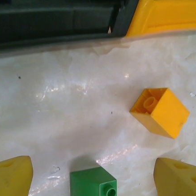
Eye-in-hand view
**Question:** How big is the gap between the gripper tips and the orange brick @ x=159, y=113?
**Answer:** 8.9 centimetres

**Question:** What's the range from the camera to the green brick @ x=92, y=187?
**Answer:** 13.9 centimetres

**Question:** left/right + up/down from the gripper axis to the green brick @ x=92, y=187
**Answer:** 0.0 centimetres left, then 5.0 centimetres down

